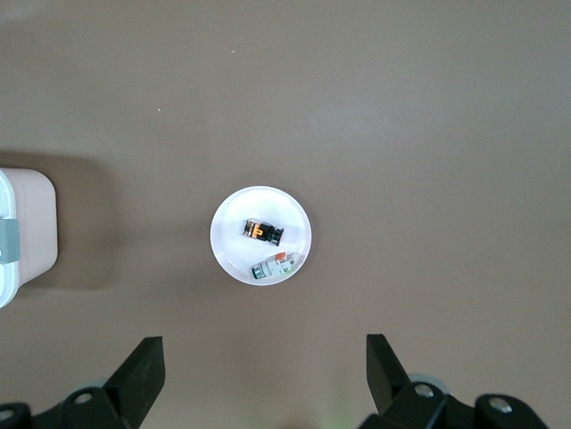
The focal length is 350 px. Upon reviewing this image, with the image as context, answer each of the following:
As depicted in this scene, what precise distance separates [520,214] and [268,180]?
0.470m

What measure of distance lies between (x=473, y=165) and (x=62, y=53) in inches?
30.08

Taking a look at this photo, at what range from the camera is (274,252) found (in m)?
0.649

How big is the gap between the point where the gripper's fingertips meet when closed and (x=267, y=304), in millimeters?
518

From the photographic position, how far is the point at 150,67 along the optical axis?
608 mm

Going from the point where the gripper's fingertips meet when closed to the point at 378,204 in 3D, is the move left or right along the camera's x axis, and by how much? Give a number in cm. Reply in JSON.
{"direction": "right", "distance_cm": 17.9}

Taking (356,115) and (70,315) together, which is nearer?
(356,115)

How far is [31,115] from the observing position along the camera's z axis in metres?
0.624

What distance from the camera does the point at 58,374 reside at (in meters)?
0.699

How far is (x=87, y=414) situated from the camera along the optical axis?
0.096 meters

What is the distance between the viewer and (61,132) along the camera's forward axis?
0.628m

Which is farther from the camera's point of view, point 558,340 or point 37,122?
point 558,340

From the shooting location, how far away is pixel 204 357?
0.687 meters

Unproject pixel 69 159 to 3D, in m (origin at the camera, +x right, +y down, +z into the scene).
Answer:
(-0.405, -0.104, 0.635)

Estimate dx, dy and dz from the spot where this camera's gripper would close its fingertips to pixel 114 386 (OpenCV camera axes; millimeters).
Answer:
(-47, -3, -50)

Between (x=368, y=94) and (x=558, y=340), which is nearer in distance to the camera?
(x=368, y=94)

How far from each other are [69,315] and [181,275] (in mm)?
245

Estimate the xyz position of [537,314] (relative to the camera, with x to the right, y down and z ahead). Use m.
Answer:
(0.484, 0.190, 0.661)

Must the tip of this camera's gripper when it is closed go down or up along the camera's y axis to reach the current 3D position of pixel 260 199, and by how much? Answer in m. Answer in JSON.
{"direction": "up", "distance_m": 0.089}

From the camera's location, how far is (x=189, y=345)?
684mm

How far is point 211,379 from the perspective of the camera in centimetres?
69.4

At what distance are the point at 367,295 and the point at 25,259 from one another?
58.9 cm

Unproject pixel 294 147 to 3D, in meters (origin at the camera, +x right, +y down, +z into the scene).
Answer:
(0.013, -0.122, 0.624)

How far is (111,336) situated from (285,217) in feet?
1.386

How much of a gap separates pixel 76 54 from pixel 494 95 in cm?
74.5
